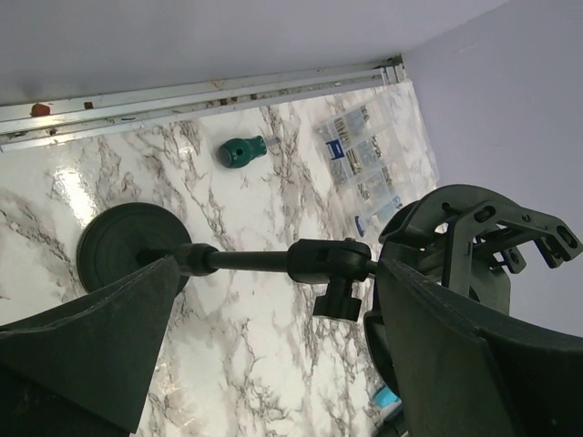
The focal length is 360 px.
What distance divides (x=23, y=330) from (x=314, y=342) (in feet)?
1.507

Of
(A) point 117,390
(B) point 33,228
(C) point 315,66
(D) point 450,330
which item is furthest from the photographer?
(C) point 315,66

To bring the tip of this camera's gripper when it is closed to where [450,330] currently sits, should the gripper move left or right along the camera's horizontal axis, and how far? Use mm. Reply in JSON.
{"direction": "right", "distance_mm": 41}

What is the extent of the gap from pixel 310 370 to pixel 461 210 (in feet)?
1.322

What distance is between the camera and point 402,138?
0.653 meters

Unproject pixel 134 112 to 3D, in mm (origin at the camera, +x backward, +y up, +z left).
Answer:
(-384, 120, 173)

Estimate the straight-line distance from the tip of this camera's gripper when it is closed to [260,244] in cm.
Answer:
30.5

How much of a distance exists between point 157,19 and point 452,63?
551 millimetres

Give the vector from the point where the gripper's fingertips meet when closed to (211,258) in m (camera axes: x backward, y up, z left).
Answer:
(-0.083, -0.004, 0.047)

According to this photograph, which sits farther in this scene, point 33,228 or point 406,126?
point 406,126

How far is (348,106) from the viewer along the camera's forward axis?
1.844 feet

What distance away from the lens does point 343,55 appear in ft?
1.773

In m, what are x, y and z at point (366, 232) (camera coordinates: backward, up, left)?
(-0.577, -0.016, -0.117)

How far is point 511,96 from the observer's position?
580 millimetres

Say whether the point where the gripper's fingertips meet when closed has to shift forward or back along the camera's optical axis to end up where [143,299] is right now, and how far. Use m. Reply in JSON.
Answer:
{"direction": "back", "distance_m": 0.032}

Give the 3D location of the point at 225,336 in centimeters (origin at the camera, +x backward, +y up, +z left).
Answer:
(-41.7, -13.3, 8.0)

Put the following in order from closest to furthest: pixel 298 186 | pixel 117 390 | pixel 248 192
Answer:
pixel 117 390 < pixel 248 192 < pixel 298 186

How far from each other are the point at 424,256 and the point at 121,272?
0.942ft

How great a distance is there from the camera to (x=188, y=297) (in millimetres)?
391

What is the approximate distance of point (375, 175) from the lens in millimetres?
585

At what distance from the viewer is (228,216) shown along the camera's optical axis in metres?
0.426

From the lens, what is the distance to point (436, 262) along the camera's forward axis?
0.479 ft

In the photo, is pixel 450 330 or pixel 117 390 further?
pixel 117 390

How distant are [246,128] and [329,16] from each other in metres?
0.158

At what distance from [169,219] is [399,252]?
27.5 centimetres

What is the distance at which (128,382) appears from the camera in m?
0.106

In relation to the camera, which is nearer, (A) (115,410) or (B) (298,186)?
(A) (115,410)
